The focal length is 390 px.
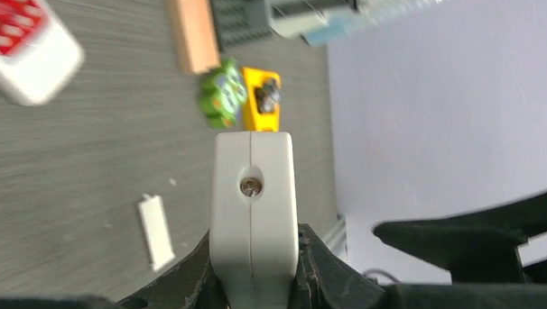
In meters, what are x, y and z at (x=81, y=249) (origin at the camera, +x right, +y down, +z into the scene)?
(-0.133, 0.066, 0.265)

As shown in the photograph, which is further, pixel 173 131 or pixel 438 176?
pixel 438 176

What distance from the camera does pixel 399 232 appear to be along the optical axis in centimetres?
24.7

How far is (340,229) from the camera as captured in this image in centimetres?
85.0

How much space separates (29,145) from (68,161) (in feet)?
0.092

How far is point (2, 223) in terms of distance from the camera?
219mm

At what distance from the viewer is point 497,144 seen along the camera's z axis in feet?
2.415

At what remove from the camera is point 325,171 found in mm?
770

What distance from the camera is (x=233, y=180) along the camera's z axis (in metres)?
0.096

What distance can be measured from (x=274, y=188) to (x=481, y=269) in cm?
22.8

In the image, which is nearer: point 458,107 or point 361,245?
point 458,107

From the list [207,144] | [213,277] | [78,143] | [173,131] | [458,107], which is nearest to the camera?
[213,277]

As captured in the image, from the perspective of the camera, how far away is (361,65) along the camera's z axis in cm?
81.4

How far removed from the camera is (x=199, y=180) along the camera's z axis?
392 millimetres

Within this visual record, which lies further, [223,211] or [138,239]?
[138,239]

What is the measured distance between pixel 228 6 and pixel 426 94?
0.488 metres

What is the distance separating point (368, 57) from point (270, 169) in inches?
30.04

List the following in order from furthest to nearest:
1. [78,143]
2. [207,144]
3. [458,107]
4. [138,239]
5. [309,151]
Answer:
[458,107], [309,151], [207,144], [138,239], [78,143]

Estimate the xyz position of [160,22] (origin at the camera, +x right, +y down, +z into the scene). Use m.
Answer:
(-0.100, -0.115, 0.349)

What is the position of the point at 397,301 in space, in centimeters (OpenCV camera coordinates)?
(1.3, 1.5, 3.9)

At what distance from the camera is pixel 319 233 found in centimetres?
72.9

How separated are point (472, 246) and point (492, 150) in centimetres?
57.5

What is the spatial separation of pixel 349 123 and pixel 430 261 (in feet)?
1.943
